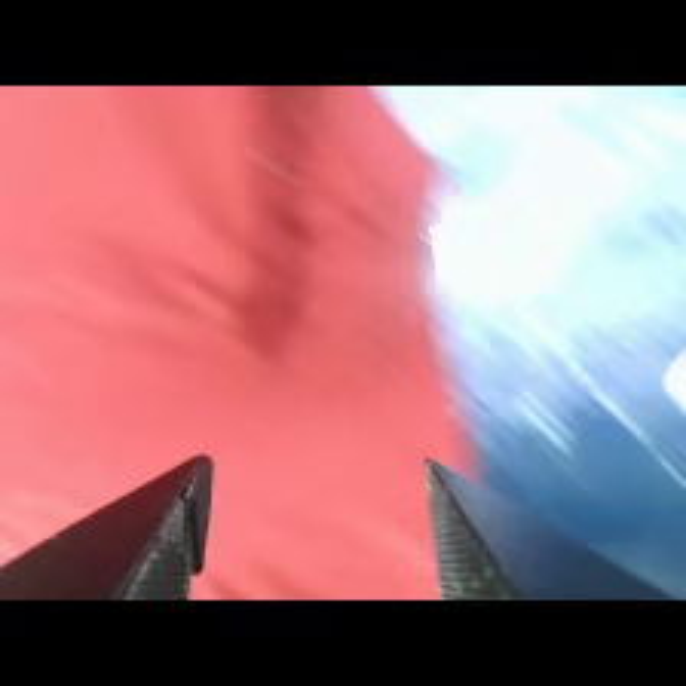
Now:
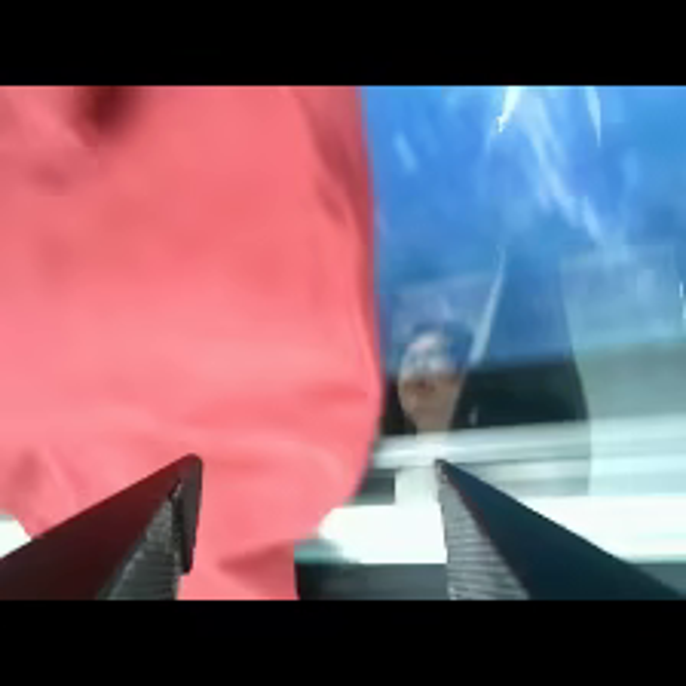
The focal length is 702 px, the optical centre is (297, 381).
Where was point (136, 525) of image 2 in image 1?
on the gripper
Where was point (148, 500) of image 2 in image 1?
on the gripper
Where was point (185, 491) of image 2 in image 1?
on the gripper
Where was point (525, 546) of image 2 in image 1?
on the gripper
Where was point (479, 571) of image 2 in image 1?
on the gripper
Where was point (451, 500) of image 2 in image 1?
on the gripper
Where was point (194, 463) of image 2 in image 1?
on the gripper
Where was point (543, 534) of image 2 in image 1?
on the gripper
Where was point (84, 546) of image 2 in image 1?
on the gripper
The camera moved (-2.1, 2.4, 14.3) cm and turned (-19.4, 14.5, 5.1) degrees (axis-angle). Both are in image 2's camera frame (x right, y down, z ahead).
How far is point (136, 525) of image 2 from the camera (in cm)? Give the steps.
Same point in image 1: it moves with the camera, so can't triangulate
Estimated depth ≈ 12.2 cm
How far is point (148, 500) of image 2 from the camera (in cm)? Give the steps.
Same point in image 1: it moves with the camera, so can't triangulate
Estimated depth ≈ 13.3 cm
